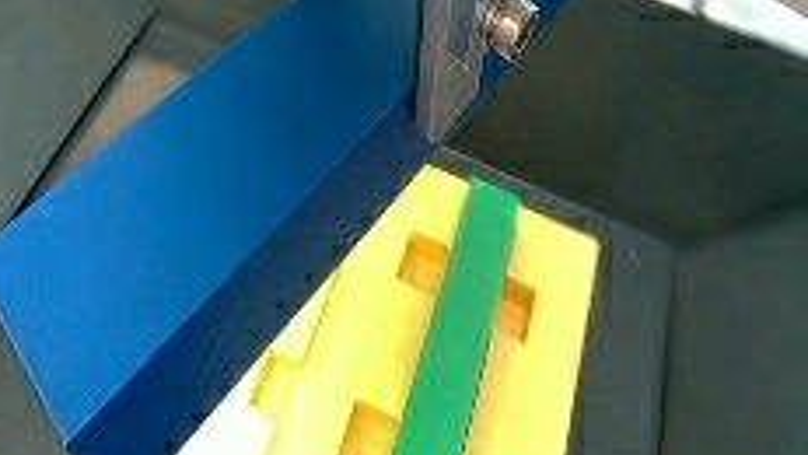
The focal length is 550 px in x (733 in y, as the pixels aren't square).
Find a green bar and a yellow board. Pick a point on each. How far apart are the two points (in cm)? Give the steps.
Green bar: pixel (456, 379), depth ≈ 33.1 cm
Yellow board: pixel (561, 414), depth ≈ 34.5 cm
Difference in the image plane ≈ 7.3 cm
Depth difference = 34.5 − 33.1 = 1.4 cm
Total distance = √(difference in the image plane² + depth difference²) = √(7.3² + 1.4²) = 7.4 cm
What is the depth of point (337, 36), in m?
0.15
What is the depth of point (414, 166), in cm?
16.6
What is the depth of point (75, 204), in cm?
12.3
